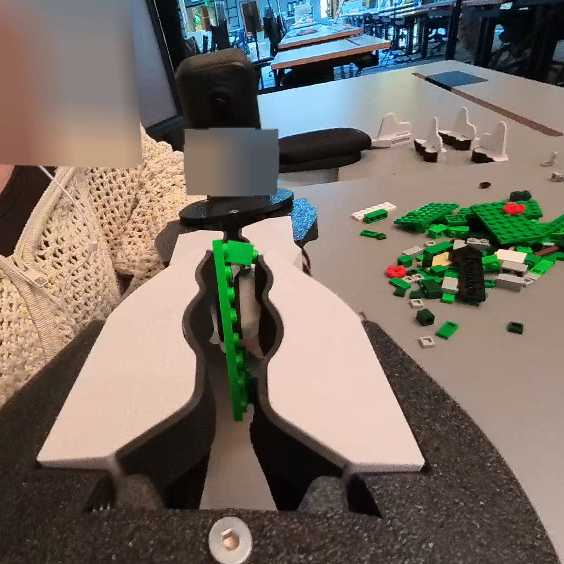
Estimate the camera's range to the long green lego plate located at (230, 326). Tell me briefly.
The camera is 12.6 cm from the long green lego plate located at (230, 326).
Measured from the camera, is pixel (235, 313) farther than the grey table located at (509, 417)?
no
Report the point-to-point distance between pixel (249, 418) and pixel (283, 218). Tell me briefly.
Roughly 12.6 cm.
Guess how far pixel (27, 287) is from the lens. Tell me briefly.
The depth is 23.1 cm.
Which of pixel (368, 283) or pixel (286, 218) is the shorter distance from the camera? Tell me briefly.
Closer: pixel (286, 218)
